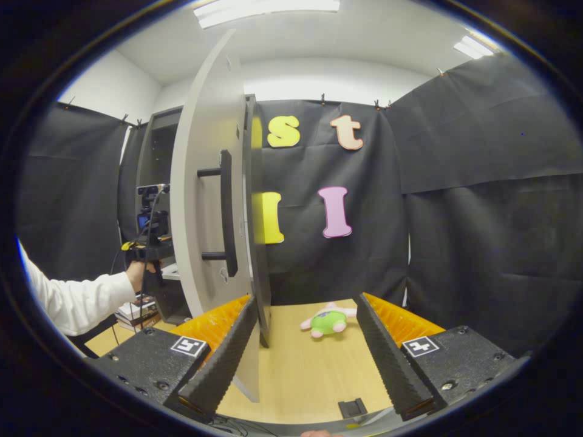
How far away from the viewer does the surface at (x=443, y=282) sit in centimetres? 72.1 cm
For this image, determine the depth of the surface at (x=325, y=153). Answer in centimetres. 105.2 cm
Between the surface at (x=280, y=319) and the surface at (x=297, y=93), how much farther out is the latter in centimetres? 32.2 cm
How far does the surface at (x=345, y=230) lie from the point of view of this shot in centimetres? 102.9 cm
